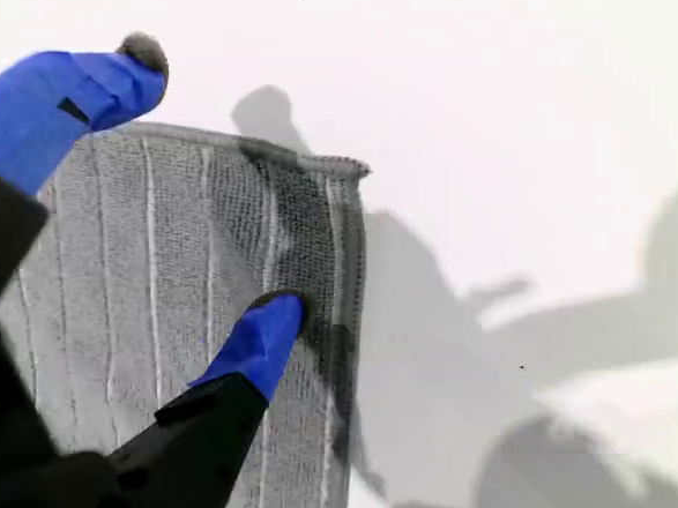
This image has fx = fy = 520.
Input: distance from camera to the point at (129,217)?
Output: about 8.9in
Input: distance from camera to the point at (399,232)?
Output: about 6.7in
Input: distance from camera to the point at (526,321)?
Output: about 6.3in
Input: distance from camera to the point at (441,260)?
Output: about 6.6in
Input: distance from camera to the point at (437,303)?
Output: about 6.7in
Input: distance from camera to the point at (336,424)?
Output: about 7.9in
